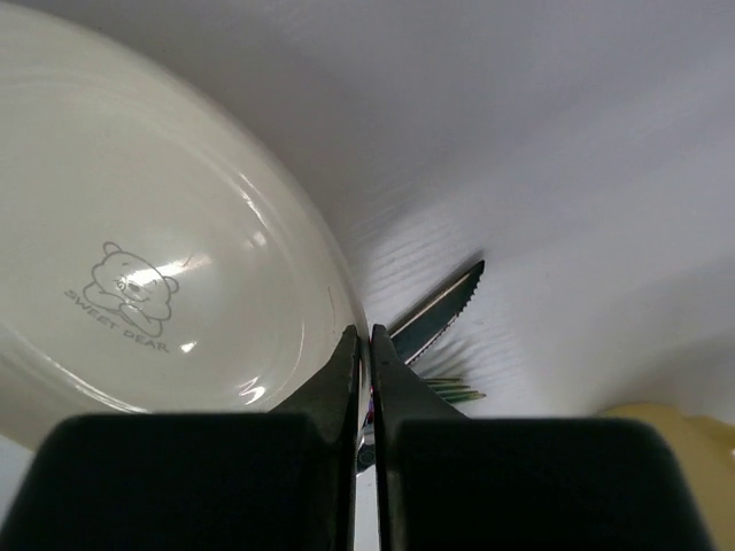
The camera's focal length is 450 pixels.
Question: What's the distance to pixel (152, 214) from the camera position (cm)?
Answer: Depth: 14.9 centimeters.

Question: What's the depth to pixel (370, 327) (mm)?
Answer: About 176 millimeters from the camera.

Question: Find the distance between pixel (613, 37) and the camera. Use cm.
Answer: Pixel (613, 37) sits about 11.9 centimeters away.

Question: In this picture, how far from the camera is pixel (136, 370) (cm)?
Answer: Around 18.8 centimeters.

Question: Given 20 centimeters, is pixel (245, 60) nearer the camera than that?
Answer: yes

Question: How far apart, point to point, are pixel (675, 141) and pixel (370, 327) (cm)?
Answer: About 11.8 centimeters apart.

